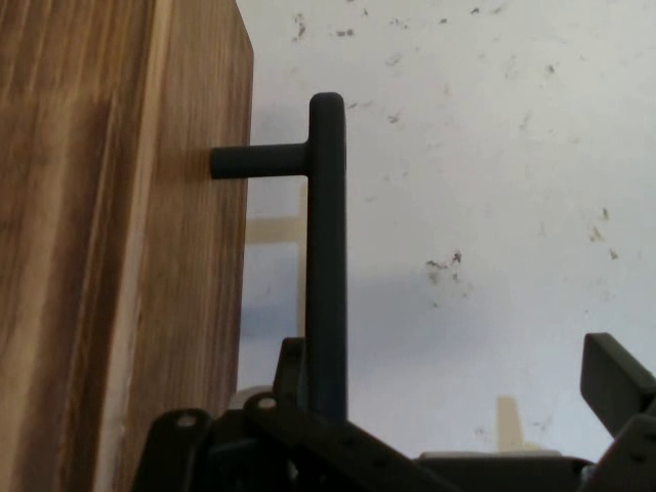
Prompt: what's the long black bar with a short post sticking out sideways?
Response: a bar handle

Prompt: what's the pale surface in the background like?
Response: It's a whitish surface with scattered dark scuffs and a few tan strips on it.

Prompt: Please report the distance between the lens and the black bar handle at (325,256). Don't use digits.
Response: Nine inches

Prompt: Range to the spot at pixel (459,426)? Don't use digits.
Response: Ten inches

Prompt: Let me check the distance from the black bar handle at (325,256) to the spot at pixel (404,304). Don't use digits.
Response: Three inches

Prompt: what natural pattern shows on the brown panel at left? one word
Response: Woodgrain

